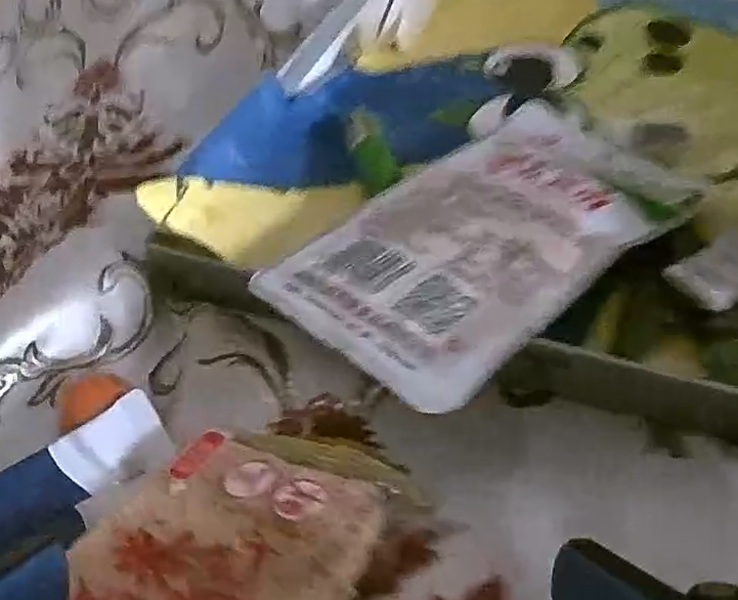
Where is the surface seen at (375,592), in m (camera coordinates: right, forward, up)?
(0.002, 0.190, -0.077)

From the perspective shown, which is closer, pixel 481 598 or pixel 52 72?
pixel 481 598

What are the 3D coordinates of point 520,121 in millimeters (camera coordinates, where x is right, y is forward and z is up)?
(66, 318, 77)

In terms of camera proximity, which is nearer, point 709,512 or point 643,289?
point 709,512

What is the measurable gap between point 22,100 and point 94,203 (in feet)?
0.538

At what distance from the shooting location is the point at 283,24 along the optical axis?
1.352ft

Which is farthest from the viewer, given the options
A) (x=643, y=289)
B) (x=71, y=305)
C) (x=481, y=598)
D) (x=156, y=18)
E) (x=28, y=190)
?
(x=156, y=18)

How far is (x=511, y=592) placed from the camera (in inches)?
7.23

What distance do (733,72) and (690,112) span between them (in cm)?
3.9

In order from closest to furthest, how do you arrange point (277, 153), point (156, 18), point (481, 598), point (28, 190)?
point (481, 598), point (277, 153), point (28, 190), point (156, 18)

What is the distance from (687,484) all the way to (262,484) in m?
0.122

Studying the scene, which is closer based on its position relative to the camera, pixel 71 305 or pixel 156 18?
pixel 71 305

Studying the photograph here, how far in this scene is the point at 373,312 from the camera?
23.2 centimetres

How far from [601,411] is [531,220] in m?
0.067

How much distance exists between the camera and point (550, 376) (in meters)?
0.228

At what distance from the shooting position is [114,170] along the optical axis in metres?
0.381

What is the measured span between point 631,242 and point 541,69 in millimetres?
152

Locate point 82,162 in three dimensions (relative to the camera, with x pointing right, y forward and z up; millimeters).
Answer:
(-163, 411, 81)

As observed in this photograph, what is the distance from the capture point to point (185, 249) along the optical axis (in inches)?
12.01

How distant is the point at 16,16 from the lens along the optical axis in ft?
1.612

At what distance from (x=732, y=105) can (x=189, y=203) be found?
243 mm

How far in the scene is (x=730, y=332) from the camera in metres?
0.228

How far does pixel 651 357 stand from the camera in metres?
0.235
